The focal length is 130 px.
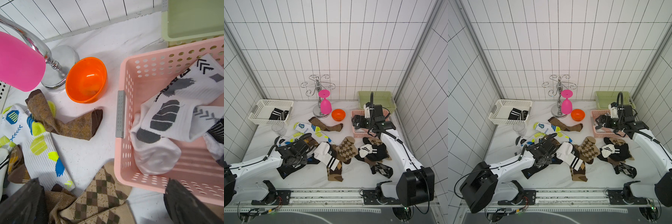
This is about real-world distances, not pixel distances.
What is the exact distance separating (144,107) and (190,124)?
0.324 ft

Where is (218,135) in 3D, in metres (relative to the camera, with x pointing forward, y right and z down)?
(0.211, 0.162, 0.034)

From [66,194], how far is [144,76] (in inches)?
11.83

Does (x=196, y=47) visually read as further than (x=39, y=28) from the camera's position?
No

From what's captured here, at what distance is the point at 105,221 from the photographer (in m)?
0.248

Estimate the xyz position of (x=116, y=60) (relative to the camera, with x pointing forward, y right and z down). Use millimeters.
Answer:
(361, 11, -132)

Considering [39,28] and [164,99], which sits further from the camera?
[39,28]

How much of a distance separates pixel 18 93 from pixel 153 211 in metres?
0.537

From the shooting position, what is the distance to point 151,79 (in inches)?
12.06

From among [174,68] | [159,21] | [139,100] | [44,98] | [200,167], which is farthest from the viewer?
[44,98]

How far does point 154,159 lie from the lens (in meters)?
0.252

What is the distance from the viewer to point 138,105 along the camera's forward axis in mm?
303

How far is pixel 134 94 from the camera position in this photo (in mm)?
306

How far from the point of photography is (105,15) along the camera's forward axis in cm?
42.4

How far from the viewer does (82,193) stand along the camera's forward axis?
0.971 ft

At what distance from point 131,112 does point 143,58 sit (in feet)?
0.331

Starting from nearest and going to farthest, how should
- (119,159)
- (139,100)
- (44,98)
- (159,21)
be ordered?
(119,159)
(139,100)
(159,21)
(44,98)

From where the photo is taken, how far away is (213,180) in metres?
0.230

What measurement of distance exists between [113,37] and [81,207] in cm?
41.4

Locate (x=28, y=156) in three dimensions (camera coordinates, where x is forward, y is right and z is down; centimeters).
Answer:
(33.8, -22.7, 11.2)

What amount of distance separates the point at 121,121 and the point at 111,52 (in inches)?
9.13

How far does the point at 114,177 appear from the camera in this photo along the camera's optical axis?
0.280 metres
